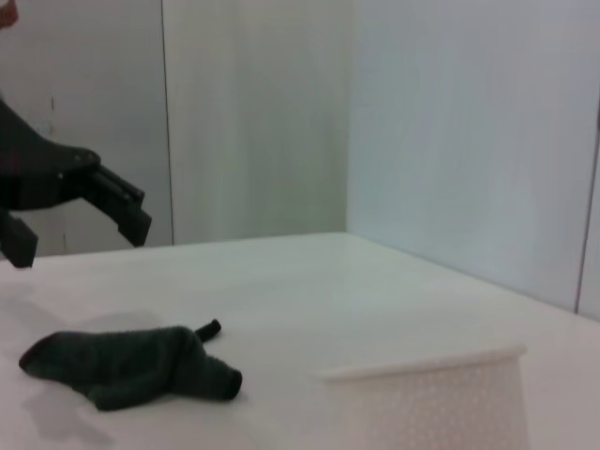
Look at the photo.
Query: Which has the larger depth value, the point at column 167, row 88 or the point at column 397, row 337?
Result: The point at column 167, row 88
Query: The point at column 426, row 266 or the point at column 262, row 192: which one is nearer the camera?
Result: The point at column 426, row 266
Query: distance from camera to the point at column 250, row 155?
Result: Around 1.33 m
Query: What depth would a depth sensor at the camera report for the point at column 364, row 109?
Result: Around 0.77 m
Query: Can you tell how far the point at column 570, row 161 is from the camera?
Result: Around 0.51 m
